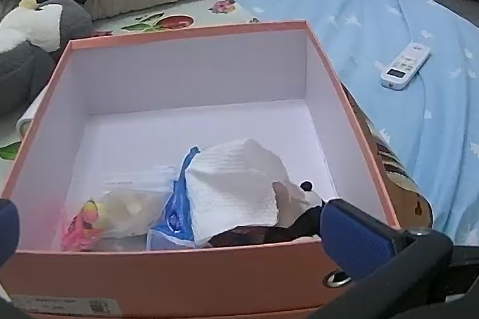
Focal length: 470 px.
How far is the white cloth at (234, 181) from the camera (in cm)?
39.2
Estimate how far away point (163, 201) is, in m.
0.455
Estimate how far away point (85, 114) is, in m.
0.620
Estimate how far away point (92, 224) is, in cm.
40.1
